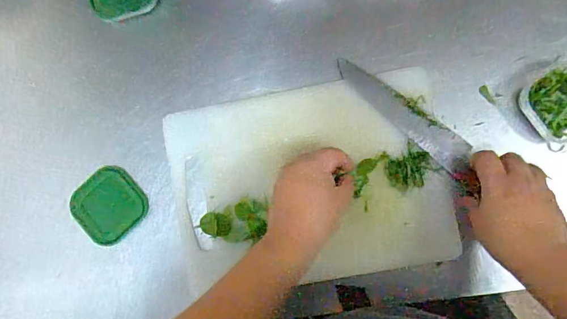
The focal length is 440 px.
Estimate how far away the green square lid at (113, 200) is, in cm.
57.5
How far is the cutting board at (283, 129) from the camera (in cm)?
55.6
